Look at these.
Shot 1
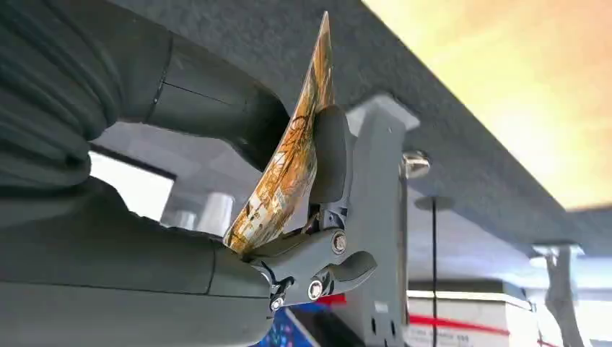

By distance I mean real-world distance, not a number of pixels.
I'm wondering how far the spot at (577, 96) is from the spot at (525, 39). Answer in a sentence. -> Measured point to point, the spot at (525, 39) and the spot at (577, 96) are 0.090 metres apart.
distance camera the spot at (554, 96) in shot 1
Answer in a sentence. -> The distance between the lens and the spot at (554, 96) in shot 1 is 0.259 metres.
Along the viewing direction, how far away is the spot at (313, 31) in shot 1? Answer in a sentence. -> The picture puts the spot at (313, 31) in shot 1 at a depth of 1.217 metres.
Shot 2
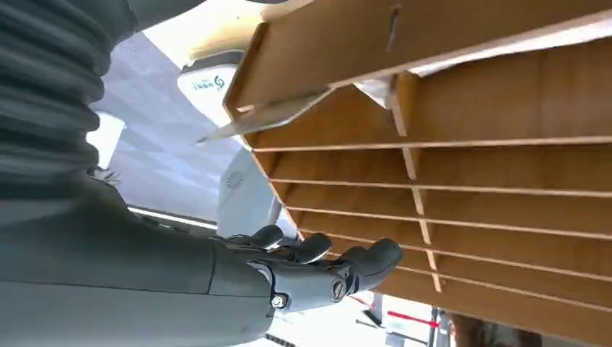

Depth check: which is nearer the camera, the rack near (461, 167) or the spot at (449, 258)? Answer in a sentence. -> The nearer to the camera, of the rack near (461, 167) and the spot at (449, 258), is the rack near (461, 167).
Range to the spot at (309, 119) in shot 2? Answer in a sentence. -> The spot at (309, 119) in shot 2 lies at roughly 0.189 metres from the camera.
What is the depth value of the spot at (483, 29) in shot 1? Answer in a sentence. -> The distance between the lens and the spot at (483, 29) in shot 1 is 0.213 metres.
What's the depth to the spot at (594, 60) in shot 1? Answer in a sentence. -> The spot at (594, 60) in shot 1 lies at roughly 0.225 metres from the camera.
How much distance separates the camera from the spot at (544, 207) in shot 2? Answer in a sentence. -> Looking through the camera, the spot at (544, 207) in shot 2 is about 0.146 metres away.
